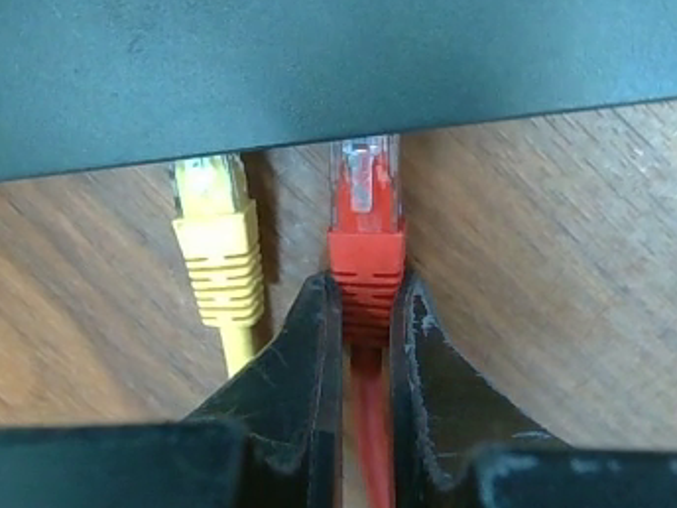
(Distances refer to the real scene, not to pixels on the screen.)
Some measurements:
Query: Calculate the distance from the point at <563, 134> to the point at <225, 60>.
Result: around 6.3 cm
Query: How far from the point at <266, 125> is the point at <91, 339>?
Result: around 7.3 cm
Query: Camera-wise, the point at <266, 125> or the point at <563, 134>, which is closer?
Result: the point at <266, 125>
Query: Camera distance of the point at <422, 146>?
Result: around 14.3 cm
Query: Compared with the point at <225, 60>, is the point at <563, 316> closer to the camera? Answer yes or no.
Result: no
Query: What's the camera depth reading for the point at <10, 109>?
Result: around 12.1 cm
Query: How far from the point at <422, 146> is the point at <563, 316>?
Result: around 4.3 cm
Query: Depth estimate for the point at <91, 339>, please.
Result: around 16.6 cm
